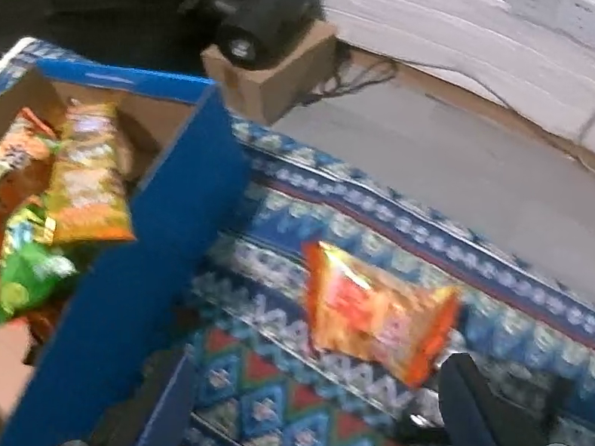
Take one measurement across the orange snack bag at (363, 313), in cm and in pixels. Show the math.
Real span: about 9.3 cm
Endpoints: (305, 294), (447, 342)
Apparent span = sqrt((447 - 305)^2 + (342 - 294)^2) = 150 px
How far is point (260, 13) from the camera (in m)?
0.784
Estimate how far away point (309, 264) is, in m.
0.278
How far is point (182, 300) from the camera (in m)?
0.343
